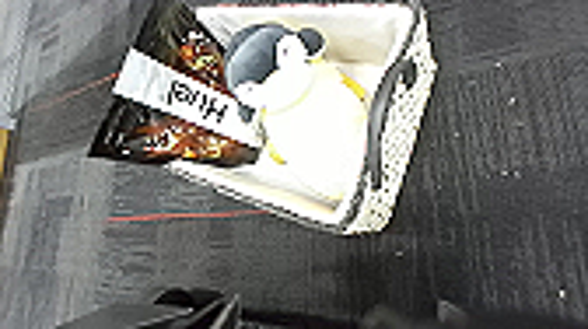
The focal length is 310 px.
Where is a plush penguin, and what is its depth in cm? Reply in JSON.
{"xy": [292, 89], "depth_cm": 37.6}
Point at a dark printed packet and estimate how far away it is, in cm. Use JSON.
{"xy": [145, 134], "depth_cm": 45.3}
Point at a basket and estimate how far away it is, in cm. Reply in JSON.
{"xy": [372, 64], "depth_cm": 51.0}
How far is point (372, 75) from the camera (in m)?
0.514
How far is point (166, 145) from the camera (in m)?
0.474
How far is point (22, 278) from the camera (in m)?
1.019
